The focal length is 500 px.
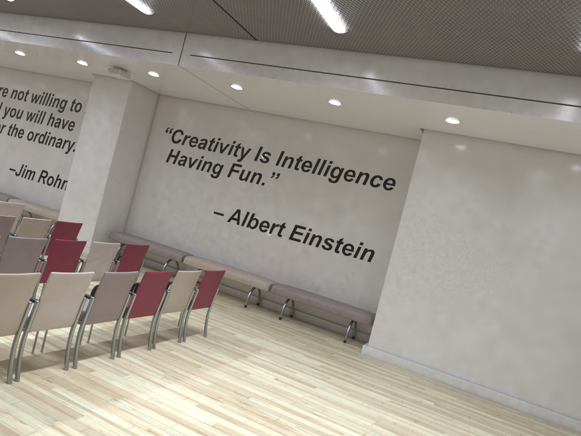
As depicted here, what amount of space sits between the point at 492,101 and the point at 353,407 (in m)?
3.73

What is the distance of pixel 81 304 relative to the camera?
4316 mm

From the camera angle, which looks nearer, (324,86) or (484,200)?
(324,86)

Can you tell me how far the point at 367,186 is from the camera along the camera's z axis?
8702mm

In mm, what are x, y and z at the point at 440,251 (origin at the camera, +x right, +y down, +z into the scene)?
(2183, 476, 7319)

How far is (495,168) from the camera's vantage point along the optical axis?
7129 mm

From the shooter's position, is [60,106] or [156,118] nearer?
[156,118]

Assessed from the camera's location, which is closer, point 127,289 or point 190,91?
point 127,289

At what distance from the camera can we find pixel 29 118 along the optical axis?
12023 mm

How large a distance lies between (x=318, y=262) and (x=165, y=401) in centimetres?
500

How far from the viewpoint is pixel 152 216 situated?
10.4 metres

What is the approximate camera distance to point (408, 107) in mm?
6529

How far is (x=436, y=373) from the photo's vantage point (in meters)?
7.14

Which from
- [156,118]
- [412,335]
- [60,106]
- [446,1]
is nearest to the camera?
[446,1]

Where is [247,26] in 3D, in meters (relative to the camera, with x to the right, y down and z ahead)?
(-0.56, -2.50, 6.58)

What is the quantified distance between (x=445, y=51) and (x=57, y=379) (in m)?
5.12

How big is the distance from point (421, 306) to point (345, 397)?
2.40 metres

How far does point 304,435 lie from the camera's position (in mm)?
4268

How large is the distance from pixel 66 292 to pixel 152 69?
522 cm

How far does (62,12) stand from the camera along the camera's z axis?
812cm

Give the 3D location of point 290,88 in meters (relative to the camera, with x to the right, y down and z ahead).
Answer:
(0.00, -1.85, 7.15)

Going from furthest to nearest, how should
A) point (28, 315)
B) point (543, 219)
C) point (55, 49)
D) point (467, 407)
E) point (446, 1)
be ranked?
point (55, 49)
point (543, 219)
point (467, 407)
point (446, 1)
point (28, 315)

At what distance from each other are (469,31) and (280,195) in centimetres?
493
